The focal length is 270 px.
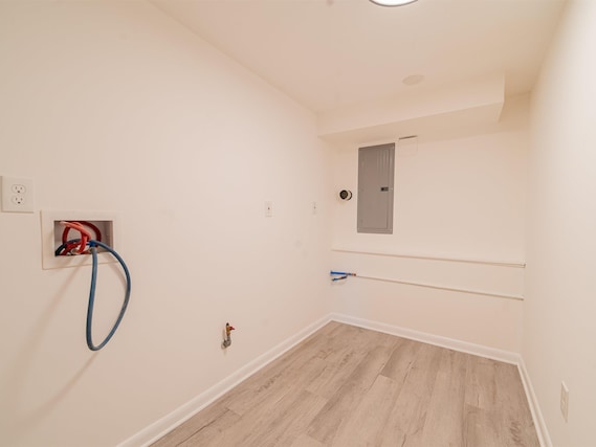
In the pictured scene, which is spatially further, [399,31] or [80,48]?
[399,31]

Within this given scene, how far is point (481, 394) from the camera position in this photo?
1822 millimetres

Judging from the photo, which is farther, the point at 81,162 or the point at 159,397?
the point at 159,397

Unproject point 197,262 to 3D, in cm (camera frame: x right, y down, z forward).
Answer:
(-62, 24, 164)

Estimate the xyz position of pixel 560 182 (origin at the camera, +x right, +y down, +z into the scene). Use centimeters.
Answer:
(133, -21, 133)

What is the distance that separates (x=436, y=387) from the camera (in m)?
1.89

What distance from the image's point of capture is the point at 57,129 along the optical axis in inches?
42.8

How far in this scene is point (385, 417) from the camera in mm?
1617

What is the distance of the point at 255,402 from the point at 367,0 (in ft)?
7.86

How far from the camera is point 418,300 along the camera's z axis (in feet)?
8.60

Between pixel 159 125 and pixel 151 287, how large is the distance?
87 cm

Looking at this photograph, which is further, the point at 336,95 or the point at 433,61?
the point at 336,95

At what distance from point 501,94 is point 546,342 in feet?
5.47

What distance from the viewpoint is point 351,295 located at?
302 centimetres

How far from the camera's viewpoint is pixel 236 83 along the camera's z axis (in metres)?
1.86

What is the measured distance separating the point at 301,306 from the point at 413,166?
182cm

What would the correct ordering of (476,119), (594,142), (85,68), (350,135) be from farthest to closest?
(350,135)
(476,119)
(85,68)
(594,142)

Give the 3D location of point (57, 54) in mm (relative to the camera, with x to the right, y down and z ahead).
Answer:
(-967, -678, 1077)

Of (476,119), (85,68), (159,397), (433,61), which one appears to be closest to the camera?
(85,68)

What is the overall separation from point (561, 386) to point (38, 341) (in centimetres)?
224

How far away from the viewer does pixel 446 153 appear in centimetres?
256

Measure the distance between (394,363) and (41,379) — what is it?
2209mm

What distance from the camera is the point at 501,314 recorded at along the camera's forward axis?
226 centimetres
